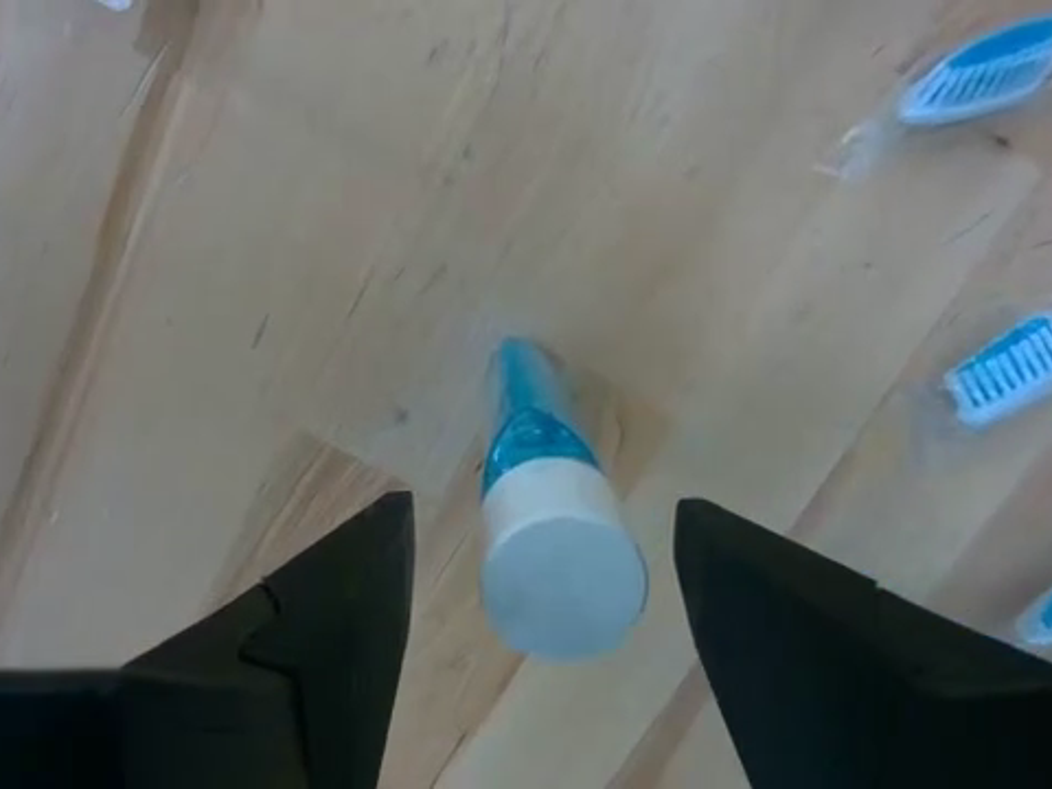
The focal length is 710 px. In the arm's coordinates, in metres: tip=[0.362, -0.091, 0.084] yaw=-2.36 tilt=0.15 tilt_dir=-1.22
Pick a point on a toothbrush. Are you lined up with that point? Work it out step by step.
Toothbrush: pixel (1037, 358)
Going straight down, the gripper lands at: (547, 527)
Gap right in the image ~ 0.121 m
Gap up in the image ~ 0.018 m
Image right, in the arm's axes = (cos(yaw), sin(yaw)) = (cos(-2.36), sin(-2.36)) = (-0.710, -0.704)
Image up, in the arm's axes = (-sin(yaw), cos(yaw)) = (0.704, -0.710)
Move = gap right * image right + gap up * image up = 0.121 * (-0.710, -0.704) + 0.018 * (0.704, -0.710) = (-0.073, -0.098) m
Goal = tip + move = (0.362, -0.091) + (-0.073, -0.098) = (0.289, -0.189) m
Distance to move = sqrt((-0.073)**2 + (-0.098)**2) = 0.122 m
Lined up (within 0.02 m)? 0.122 >= 0.02, so no
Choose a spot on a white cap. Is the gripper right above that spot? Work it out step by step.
White cap: pixel (566, 568)
Going straight down, the gripper lands at: (547, 527)
Gap right in the image ~ -0.002 m
Gap up in the image ~ 0.006 m (as if seen from straight overhead; perspective puts the point's pixel below the landing spot)
Image right, in the arm's axes = (cos(yaw), sin(yaw)) = (cos(-2.36), sin(-2.36)) = (-0.710, -0.704)
Image up, in the arm's axes = (-sin(yaw), cos(yaw)) = (0.704, -0.710)
Move = gap right * image right + gap up * image up = -0.002 * (-0.710, -0.704) + 0.006 * (0.704, -0.710) = (0.006, -0.003) m
Goal = tip + move = (0.362, -0.091) + (0.006, -0.003) = (0.368, -0.094) m
Distance to move = sqrt(0.006**2 + (-0.003)**2) = 0.007 m
Lined up (within 0.02 m)? 0.007 < 0.02, so yes
